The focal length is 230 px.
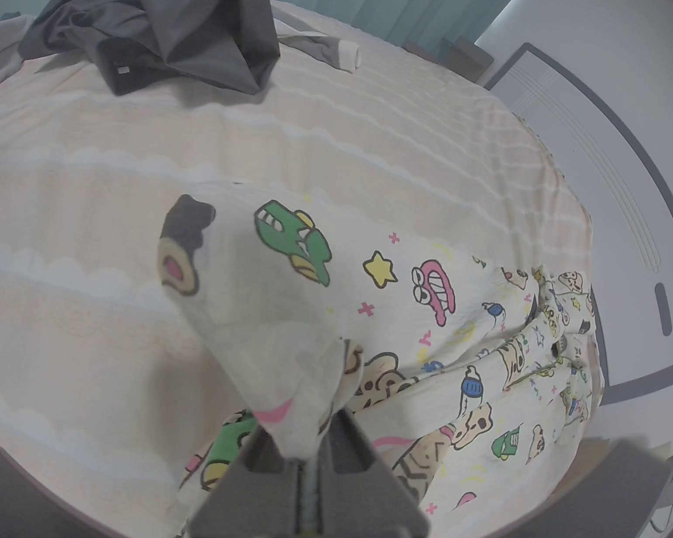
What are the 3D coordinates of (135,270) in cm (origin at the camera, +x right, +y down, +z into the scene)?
(-9.4, 0.1, 8.2)

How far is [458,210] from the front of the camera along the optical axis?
0.771 feet

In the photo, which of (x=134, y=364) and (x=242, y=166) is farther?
(x=242, y=166)

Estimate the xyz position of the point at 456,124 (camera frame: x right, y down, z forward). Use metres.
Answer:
(0.267, -0.306, 0.415)

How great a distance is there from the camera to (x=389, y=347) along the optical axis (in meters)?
0.12

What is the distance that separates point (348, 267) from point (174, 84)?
0.23m

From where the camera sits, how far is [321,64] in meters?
0.27

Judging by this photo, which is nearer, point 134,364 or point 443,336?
point 134,364

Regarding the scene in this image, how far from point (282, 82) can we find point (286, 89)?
18 mm

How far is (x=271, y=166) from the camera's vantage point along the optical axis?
14.2 centimetres

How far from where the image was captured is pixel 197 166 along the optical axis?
0.12m

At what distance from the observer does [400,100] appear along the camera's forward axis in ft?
1.06

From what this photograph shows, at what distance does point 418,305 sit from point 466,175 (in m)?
0.26

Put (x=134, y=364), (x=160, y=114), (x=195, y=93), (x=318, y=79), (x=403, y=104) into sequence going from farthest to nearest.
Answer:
(x=403, y=104) → (x=318, y=79) → (x=195, y=93) → (x=160, y=114) → (x=134, y=364)

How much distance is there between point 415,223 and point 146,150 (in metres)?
0.21

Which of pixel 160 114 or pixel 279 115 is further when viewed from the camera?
pixel 279 115

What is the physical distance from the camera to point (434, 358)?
12.8 centimetres

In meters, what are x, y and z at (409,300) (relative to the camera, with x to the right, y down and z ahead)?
(0.044, 0.019, 0.135)

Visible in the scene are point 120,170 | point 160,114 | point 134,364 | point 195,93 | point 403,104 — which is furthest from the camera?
point 403,104

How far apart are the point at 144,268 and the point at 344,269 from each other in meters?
0.10

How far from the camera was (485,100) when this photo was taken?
55.1 cm

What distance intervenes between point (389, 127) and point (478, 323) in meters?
0.23

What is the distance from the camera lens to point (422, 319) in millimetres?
134
